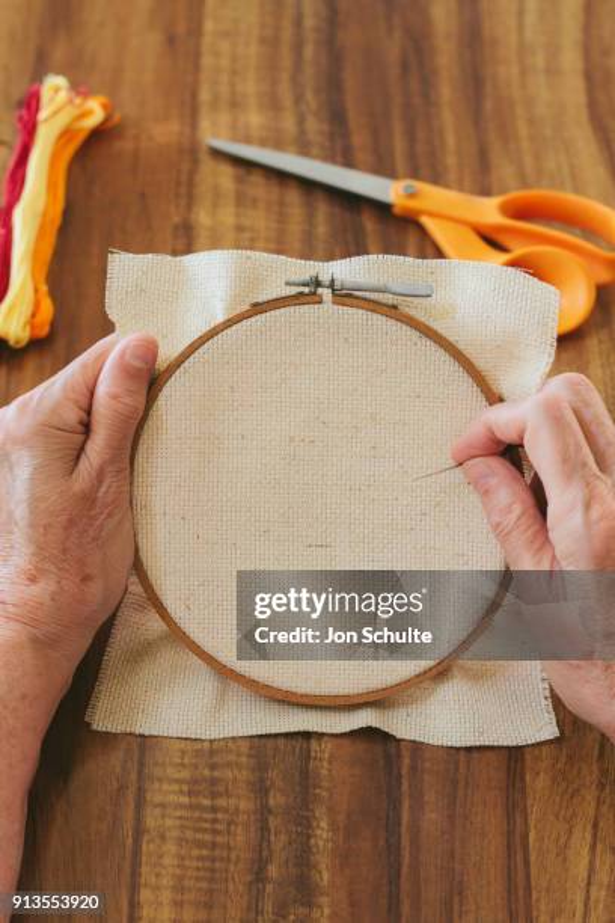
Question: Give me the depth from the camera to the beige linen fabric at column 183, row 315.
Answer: 0.569 m.

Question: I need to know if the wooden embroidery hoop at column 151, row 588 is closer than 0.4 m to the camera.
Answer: No.

